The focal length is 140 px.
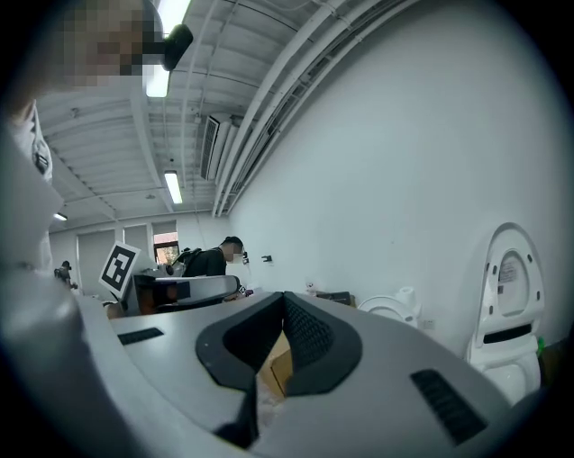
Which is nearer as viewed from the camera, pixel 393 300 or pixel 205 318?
pixel 205 318

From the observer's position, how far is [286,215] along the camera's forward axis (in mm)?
1677

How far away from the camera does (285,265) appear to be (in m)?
1.82

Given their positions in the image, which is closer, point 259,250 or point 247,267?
point 259,250

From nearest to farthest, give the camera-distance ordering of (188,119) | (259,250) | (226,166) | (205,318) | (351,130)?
(205,318)
(351,130)
(188,119)
(226,166)
(259,250)

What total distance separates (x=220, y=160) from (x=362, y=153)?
1.97 metres

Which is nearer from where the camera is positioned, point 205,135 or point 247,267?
point 205,135

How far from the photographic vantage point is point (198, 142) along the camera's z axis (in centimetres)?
157.2

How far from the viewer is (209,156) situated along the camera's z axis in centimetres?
165.3

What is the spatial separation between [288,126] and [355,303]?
202.9cm

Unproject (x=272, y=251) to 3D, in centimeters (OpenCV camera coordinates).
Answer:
(-21.9, 34.4, 205.2)

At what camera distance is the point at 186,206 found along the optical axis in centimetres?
331.4

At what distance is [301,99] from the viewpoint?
1029 millimetres

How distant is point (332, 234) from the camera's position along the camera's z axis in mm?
1168

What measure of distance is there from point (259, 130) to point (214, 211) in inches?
103.76

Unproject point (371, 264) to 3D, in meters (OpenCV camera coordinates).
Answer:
(0.623, 0.261, 0.898)

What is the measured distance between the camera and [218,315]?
0.07 metres

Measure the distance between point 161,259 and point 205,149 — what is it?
3.33 metres

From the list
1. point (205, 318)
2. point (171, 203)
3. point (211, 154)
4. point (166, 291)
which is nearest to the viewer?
point (205, 318)

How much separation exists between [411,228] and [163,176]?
10.973 ft

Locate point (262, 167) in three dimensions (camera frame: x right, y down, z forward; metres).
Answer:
(-0.386, -0.973, 2.034)

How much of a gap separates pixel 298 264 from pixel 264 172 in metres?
1.45

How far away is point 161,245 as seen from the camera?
3029 millimetres
